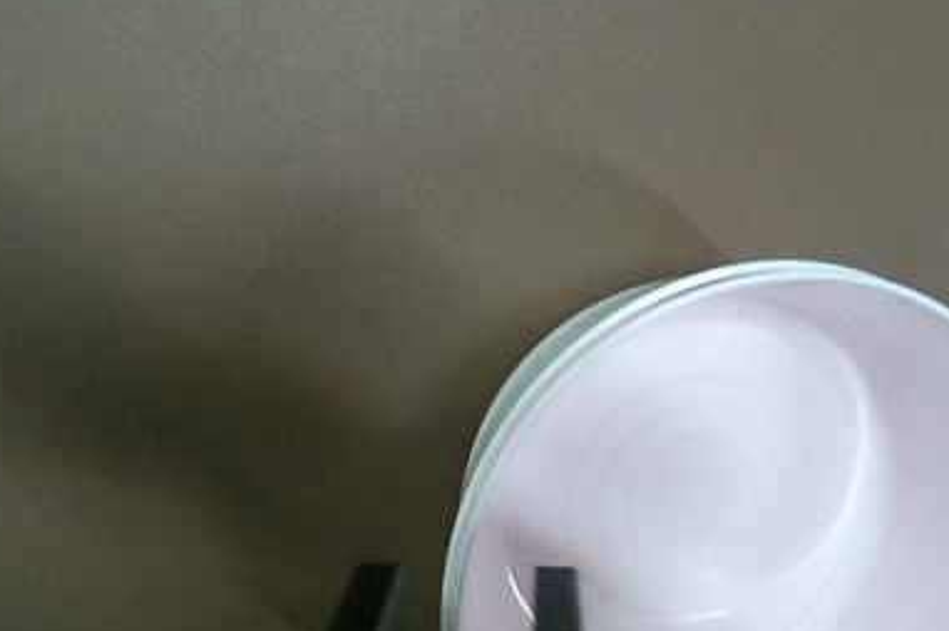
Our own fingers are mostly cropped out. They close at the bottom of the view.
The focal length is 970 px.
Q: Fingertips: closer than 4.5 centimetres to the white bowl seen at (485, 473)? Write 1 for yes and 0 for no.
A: 1
